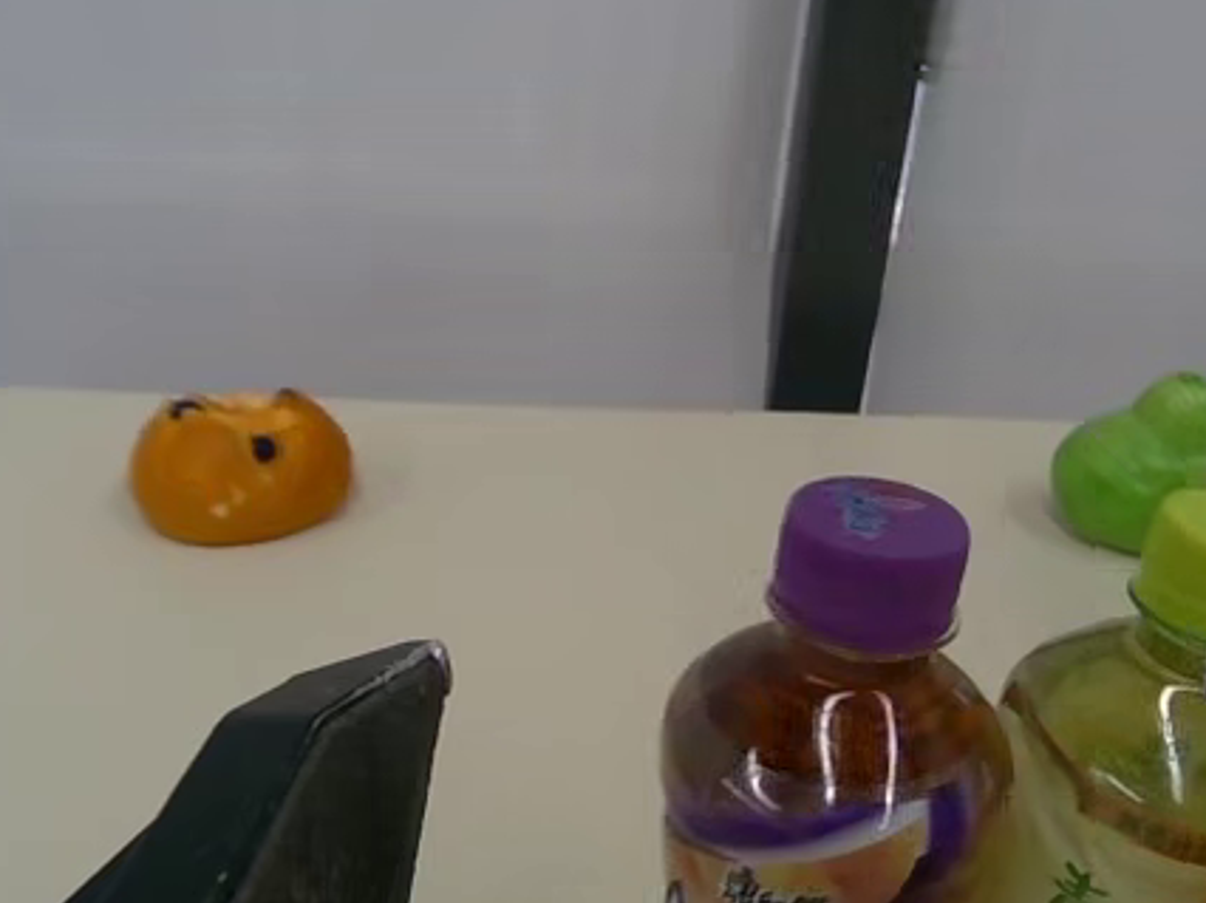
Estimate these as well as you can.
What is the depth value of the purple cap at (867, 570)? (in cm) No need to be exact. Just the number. 16
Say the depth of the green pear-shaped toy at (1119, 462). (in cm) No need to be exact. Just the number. 51
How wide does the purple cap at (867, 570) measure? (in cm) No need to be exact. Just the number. 3
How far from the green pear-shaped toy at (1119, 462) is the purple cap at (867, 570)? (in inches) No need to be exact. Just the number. 15
